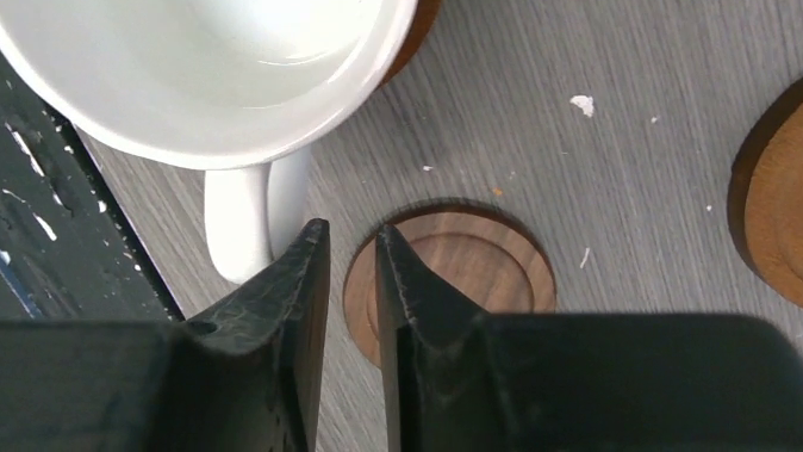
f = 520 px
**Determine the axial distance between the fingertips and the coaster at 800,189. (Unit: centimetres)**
3.4

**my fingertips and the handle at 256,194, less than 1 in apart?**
No.

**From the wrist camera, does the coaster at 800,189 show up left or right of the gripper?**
right

